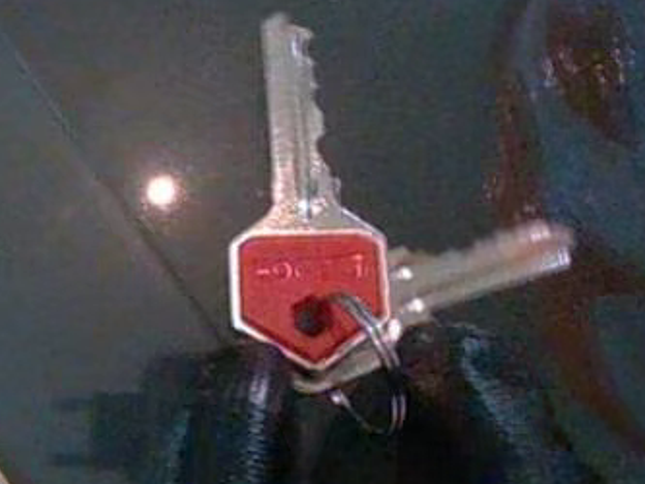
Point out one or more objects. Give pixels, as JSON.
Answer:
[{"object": "dark glass tabletop", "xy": [45, 47]}]

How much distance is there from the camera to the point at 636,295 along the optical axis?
10.8cm

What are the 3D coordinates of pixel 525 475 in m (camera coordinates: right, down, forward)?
(0.018, 0.020, 0.068)

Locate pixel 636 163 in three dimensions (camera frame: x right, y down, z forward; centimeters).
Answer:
(4.5, -1.1, 11.7)

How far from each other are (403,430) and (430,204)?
36mm

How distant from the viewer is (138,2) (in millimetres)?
123

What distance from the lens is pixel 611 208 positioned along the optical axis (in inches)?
4.41

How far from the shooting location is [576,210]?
0.113 m

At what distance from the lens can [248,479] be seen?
0.068 m

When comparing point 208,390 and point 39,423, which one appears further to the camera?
point 39,423

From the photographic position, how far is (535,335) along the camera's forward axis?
11.2 centimetres

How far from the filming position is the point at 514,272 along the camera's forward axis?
0.115 m

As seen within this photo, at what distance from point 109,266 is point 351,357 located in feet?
0.123

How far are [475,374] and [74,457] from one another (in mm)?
57

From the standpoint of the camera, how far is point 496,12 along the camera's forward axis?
0.408 feet

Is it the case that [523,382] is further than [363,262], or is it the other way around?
[363,262]

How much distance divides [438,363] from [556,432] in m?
0.017
